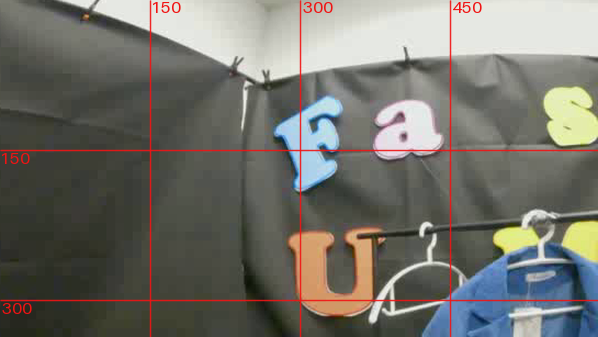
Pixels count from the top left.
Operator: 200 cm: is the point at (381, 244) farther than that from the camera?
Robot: No.
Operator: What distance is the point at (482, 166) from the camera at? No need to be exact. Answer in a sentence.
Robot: The camera is 88 cm from the point at (482, 166).
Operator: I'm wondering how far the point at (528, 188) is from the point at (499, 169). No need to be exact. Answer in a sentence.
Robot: It's about 10 cm.
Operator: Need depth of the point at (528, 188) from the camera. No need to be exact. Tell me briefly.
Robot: Estimated at 80 cm.
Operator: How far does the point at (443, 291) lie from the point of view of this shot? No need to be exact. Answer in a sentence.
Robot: The point at (443, 291) sits about 83 cm away.
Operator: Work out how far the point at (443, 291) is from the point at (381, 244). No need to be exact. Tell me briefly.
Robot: Roughly 23 cm.
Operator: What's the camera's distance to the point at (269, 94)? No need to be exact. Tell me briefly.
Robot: Somewhere near 122 cm.
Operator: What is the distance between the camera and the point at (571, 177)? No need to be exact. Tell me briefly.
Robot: Approximately 74 cm.
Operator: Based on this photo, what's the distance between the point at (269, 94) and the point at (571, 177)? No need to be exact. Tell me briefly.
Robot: Estimated: 100 cm.
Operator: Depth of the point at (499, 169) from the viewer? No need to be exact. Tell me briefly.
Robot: 85 cm from the camera.
